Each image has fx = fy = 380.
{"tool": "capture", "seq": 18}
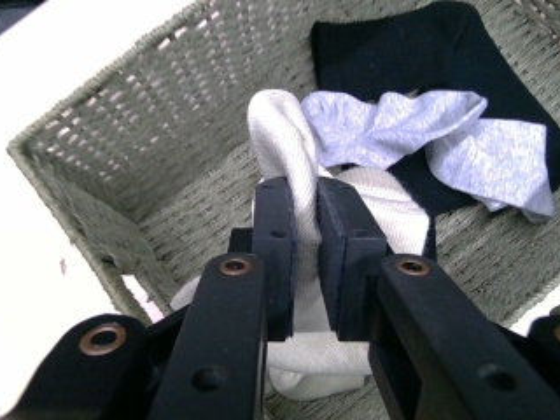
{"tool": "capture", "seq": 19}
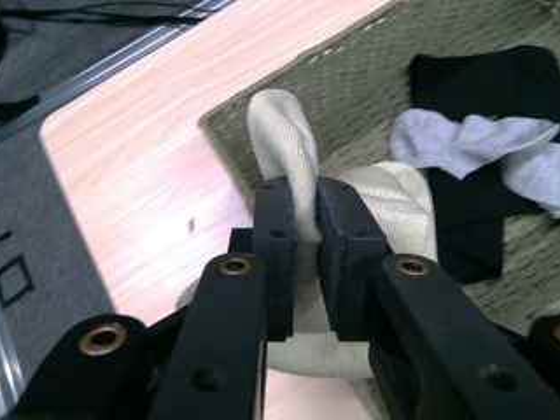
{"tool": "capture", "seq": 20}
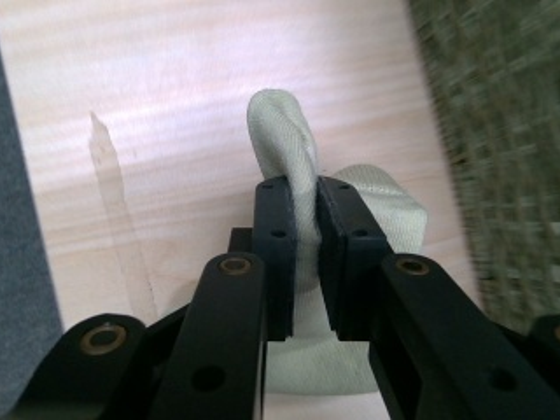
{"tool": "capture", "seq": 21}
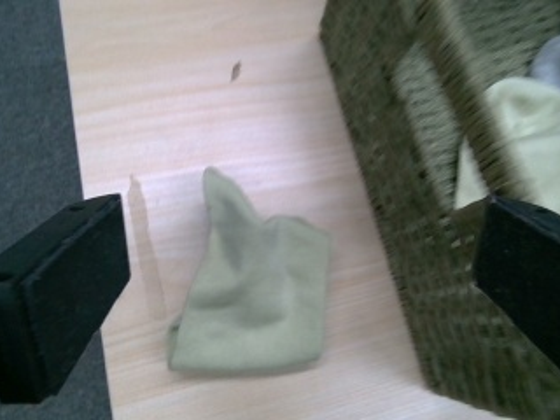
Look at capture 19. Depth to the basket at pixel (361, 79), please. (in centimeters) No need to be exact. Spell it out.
thirty-eight centimetres
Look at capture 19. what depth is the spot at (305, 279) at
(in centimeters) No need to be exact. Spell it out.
eleven centimetres
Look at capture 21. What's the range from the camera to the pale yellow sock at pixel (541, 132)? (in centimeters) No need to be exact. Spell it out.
twenty-six centimetres
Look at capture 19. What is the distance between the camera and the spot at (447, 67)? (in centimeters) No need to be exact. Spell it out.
forty centimetres
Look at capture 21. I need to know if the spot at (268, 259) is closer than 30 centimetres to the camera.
yes
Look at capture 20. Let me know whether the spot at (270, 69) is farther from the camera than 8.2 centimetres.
yes
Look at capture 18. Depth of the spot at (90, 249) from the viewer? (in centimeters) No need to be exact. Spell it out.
twenty centimetres
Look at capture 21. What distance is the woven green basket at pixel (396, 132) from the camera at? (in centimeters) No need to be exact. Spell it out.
twenty centimetres
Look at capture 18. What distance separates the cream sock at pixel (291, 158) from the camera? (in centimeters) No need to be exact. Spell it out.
eleven centimetres
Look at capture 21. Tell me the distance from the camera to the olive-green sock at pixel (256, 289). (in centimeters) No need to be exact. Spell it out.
twenty-two centimetres
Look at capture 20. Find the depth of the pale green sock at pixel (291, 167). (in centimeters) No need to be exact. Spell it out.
eleven centimetres
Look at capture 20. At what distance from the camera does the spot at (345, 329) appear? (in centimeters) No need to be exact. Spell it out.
nine centimetres
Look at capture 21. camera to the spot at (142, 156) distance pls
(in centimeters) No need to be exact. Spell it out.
twenty-four centimetres
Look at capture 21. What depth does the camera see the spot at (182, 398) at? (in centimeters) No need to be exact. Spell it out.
twenty-one centimetres
